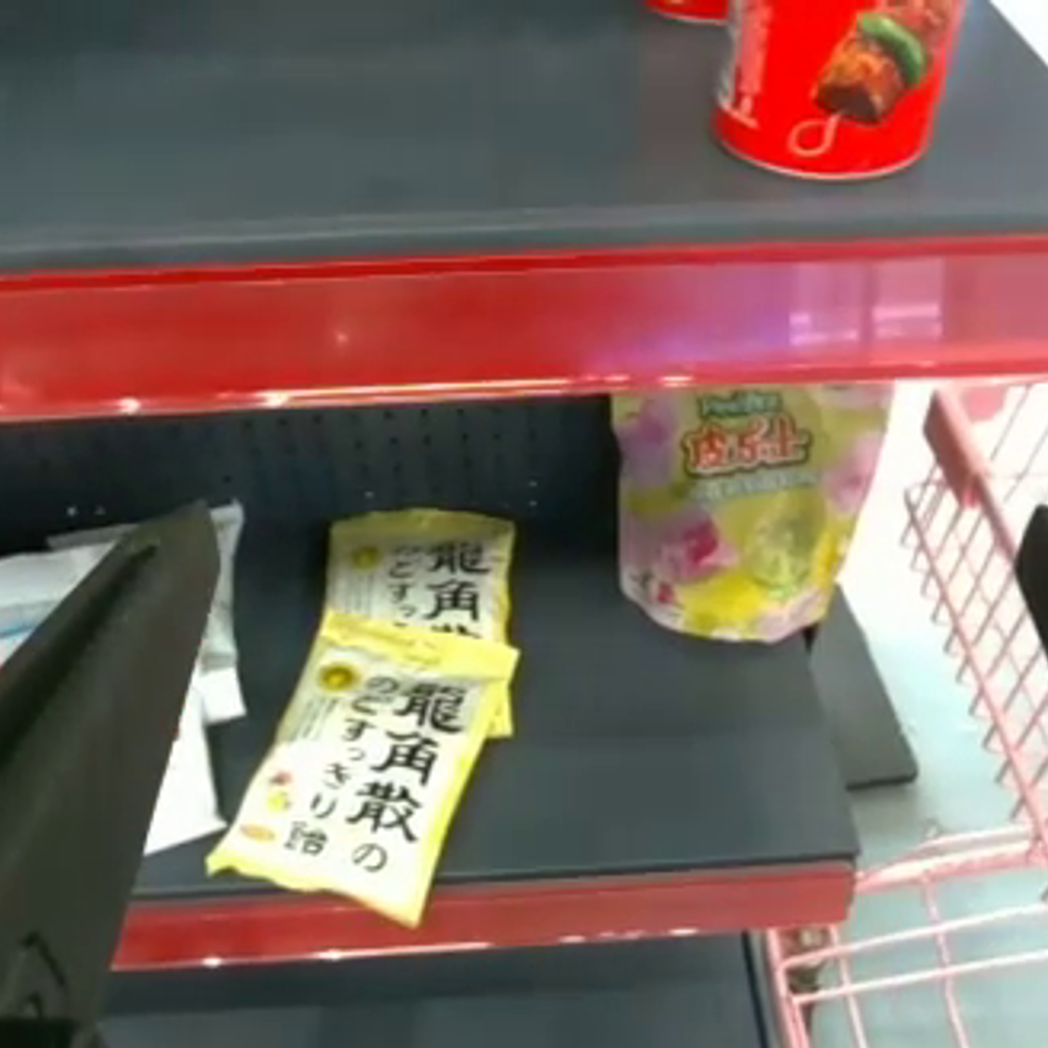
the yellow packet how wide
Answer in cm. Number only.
12.0
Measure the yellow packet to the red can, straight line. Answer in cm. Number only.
45.4
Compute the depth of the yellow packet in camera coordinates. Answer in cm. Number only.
64.7
